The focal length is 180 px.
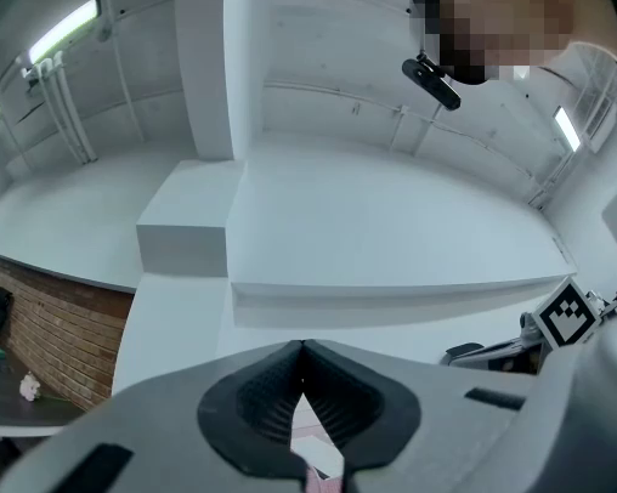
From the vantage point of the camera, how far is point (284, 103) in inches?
58.55

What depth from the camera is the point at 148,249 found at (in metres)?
0.619

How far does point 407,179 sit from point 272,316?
1555 millimetres

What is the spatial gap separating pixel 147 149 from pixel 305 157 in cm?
164.5

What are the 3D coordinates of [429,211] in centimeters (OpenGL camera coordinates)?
(91.0, 26.2, -124.3)

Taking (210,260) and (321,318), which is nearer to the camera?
(210,260)

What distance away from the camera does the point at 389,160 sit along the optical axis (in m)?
1.651

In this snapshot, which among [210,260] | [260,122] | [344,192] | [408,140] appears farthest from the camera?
[408,140]

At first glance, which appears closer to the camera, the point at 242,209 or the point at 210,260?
the point at 210,260

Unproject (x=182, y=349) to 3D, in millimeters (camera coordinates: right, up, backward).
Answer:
(-434, -358, -504)

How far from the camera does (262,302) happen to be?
2.736 feet

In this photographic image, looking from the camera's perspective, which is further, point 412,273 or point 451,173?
point 451,173

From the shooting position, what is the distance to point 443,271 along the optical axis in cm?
91.9

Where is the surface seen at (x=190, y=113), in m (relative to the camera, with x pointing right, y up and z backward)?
(-0.582, 0.675, -0.698)

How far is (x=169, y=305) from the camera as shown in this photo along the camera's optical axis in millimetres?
583

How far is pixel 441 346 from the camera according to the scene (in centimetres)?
79.6

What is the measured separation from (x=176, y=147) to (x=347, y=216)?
1.743 meters

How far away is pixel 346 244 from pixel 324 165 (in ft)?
2.526

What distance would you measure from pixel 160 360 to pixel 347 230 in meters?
1.018

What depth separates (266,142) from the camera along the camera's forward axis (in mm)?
1499

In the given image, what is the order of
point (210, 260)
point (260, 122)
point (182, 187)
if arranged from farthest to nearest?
point (260, 122), point (182, 187), point (210, 260)

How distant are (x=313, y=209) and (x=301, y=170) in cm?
42.4

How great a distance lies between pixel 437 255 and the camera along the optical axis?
98.4 centimetres
